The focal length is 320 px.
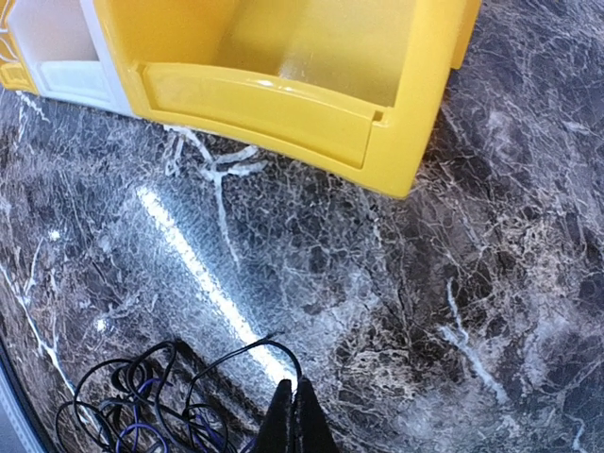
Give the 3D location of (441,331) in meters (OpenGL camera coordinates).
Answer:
(0.058, -0.041, -0.113)

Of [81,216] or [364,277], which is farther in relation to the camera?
[81,216]

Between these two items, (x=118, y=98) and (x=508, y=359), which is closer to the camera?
(x=508, y=359)

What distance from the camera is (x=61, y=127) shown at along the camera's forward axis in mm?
201

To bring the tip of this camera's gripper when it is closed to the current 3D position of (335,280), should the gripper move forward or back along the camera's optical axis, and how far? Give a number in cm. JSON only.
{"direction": "forward", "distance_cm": 3.4}

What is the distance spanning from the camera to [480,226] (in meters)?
0.109

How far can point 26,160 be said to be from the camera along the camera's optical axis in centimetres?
22.3

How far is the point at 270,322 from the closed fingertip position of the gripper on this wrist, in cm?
4.6

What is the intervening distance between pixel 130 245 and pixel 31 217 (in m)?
0.142

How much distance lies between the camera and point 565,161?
0.314 feet

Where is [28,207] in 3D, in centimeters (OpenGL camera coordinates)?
(-23.2, 1.8, -21.8)

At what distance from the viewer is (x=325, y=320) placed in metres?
0.129

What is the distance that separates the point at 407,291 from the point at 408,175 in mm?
54

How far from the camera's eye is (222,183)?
0.481ft

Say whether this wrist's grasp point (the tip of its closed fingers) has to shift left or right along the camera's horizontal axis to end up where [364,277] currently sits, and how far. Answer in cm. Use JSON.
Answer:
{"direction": "right", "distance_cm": 2.8}

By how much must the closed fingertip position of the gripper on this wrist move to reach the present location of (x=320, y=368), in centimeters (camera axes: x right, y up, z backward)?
(1.1, -0.8, -3.6)

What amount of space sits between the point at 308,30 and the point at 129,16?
0.079 metres

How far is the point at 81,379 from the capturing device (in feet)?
0.613

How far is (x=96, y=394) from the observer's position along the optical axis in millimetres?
183

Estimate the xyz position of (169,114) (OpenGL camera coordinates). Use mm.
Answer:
(-49, 44, -116)

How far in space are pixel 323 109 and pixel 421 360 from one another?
0.330ft

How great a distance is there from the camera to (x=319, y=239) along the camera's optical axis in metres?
0.131

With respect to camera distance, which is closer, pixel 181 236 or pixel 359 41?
pixel 359 41

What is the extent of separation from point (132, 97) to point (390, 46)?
111mm

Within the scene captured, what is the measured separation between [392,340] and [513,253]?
0.194 ft

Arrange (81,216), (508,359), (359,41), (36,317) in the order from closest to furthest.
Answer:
(508,359) → (359,41) → (81,216) → (36,317)

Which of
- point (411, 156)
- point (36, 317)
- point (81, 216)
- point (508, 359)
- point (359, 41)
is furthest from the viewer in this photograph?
point (36, 317)
